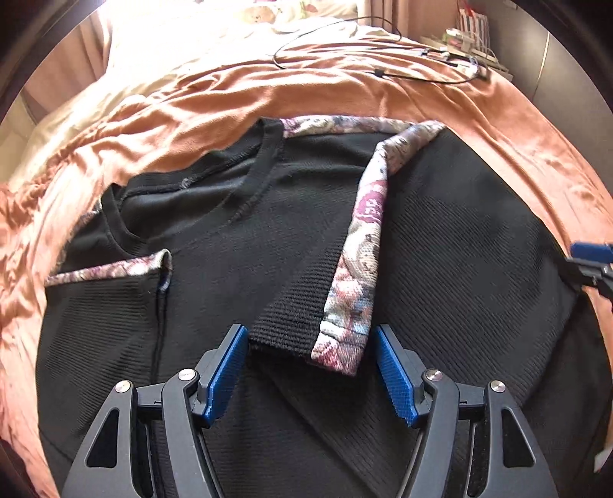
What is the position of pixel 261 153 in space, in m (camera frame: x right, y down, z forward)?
(-0.040, -0.095, 0.182)

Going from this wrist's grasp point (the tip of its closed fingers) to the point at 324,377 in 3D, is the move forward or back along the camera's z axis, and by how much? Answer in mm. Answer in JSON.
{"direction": "back", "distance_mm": 24}

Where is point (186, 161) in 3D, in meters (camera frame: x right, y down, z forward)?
(-0.114, -0.097, 0.183)

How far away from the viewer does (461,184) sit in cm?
14.9

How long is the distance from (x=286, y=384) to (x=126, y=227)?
0.600ft

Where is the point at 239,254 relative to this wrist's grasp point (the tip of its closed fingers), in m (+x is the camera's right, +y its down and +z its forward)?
(-0.042, -0.041, 0.008)

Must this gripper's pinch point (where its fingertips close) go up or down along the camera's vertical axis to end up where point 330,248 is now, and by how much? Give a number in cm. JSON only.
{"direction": "up", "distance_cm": 4.3}

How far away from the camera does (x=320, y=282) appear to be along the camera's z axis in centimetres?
11.2

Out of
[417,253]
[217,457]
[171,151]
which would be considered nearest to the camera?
[217,457]

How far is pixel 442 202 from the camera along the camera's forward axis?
0.474ft

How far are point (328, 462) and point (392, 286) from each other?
10.0 cm

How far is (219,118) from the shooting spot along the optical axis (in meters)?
0.19

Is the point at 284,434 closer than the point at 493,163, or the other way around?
the point at 284,434

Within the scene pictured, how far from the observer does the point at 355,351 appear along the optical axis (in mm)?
95

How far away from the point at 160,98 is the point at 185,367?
0.45 metres

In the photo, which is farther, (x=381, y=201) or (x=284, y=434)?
(x=381, y=201)

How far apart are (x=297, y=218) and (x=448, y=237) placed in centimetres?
10.0

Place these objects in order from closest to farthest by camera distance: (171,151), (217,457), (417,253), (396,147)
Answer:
1. (217,457)
2. (417,253)
3. (396,147)
4. (171,151)

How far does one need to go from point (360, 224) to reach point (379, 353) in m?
0.06

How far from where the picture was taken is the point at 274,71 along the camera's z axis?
0.768 ft

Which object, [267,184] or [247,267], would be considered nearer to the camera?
[247,267]

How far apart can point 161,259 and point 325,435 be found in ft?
0.49

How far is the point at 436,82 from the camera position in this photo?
0.20 meters

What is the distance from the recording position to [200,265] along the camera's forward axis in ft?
0.45

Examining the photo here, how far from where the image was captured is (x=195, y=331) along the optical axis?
4.66 inches

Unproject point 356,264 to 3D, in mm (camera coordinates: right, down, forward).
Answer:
(22, 0, 105)

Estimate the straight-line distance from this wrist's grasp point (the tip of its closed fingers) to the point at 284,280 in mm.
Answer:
29
